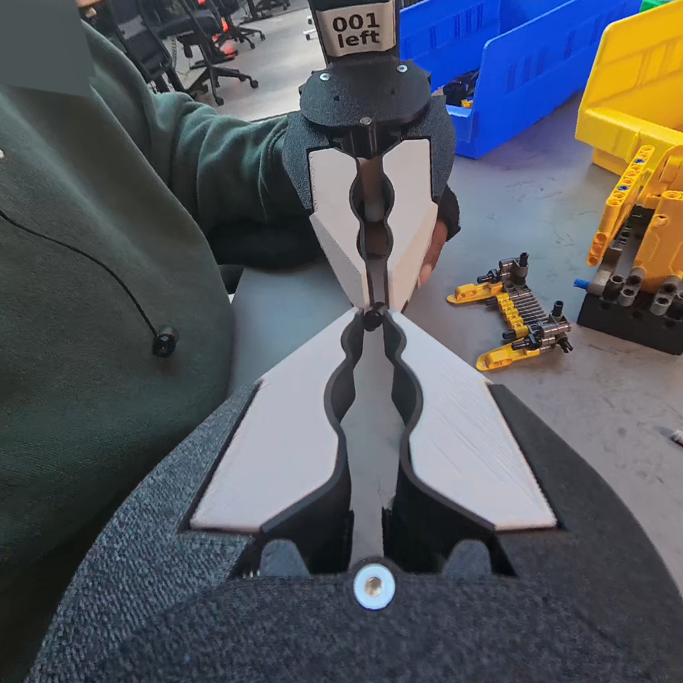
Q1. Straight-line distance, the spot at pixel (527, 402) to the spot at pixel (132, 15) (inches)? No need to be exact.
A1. Roughly 150 inches.

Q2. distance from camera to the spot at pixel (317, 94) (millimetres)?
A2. Roughly 209 millimetres.

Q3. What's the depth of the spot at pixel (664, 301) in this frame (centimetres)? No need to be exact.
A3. Roughly 18 centimetres.

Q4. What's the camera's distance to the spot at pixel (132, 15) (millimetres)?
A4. Roughly 2803 millimetres.

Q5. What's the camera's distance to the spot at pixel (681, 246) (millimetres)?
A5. Roughly 168 millimetres.

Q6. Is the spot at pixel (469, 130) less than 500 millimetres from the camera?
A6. Yes.

